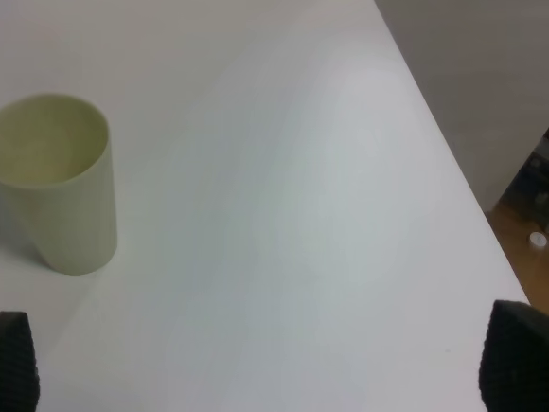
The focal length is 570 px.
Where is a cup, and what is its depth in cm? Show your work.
Position in the image: (44, 149)
Edges: (17, 101), (114, 250)
Size in pixels = sqrt((114 - 17)^2 + (250 - 101)^2) = 178 px
Real size: about 11.5 cm
Distance = focal length * real size / size in pixels = 570 * 11.5 / 178 = 36.8 cm
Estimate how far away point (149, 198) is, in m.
0.43
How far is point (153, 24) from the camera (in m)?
0.57
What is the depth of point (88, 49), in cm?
53.5
